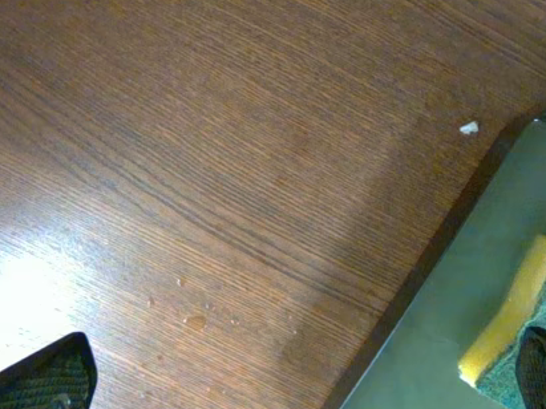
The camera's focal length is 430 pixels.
(1) Need depth of the point at (13, 152) from the camera.
[a] 16.3 centimeters
[b] 26.9 centimeters
[c] 9.8 centimeters
Solution: b
(2) Which is further off, the point at (55, 389) or the point at (181, 12)?
[a] the point at (55, 389)
[b] the point at (181, 12)
Solution: b
(3) what depth is the point at (177, 96) at
[a] 12.1 centimeters
[b] 49.9 centimeters
[c] 24.5 centimeters
[d] 5.9 centimeters
Solution: c
(4) i need the depth for the point at (516, 254)
[a] 14.5 centimeters
[b] 23.2 centimeters
Solution: b
(5) Let me know the depth of the point at (355, 48).
[a] 44.3 centimeters
[b] 22.4 centimeters
[c] 11.3 centimeters
Solution: b
